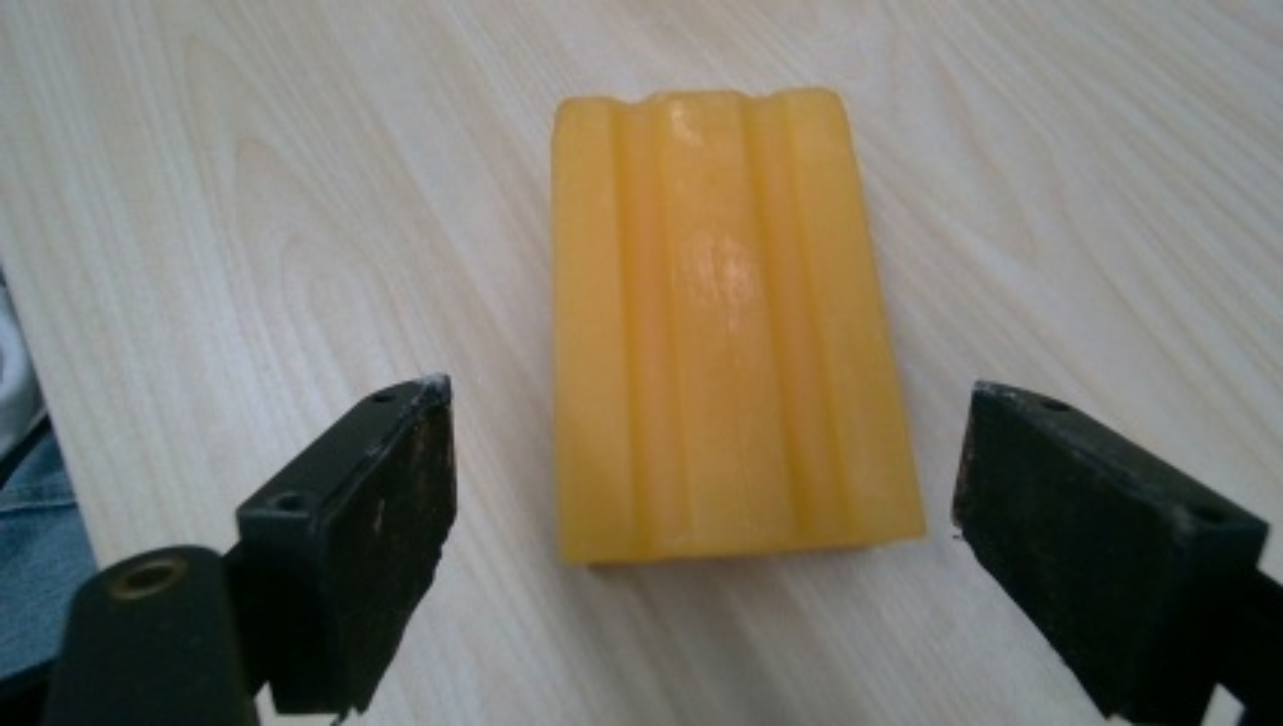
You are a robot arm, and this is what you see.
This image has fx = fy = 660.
Let's figure out how wide the block @ 733,428 is.
~7.0cm.

Depth estimate for the block @ 733,428, please.
~13.3cm.

